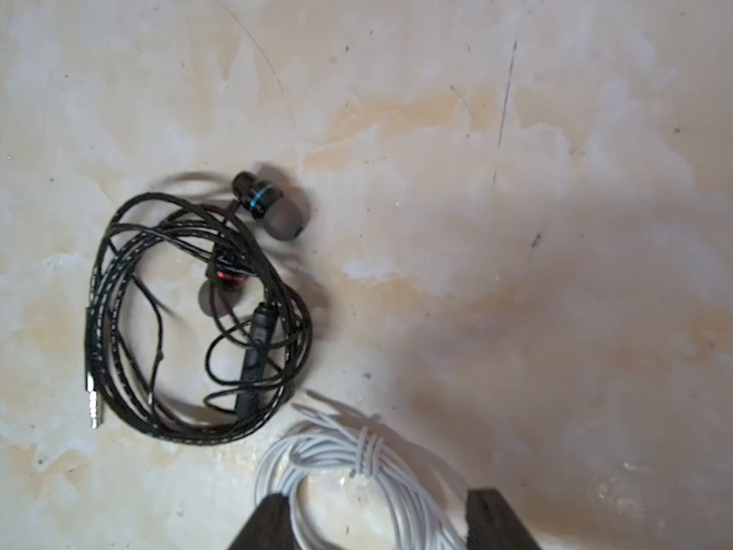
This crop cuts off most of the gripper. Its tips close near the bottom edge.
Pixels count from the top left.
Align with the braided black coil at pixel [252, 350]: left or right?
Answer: left
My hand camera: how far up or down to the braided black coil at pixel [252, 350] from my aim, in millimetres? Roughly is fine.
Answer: up by 12
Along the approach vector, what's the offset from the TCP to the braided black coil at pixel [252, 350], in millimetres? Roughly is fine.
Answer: 46
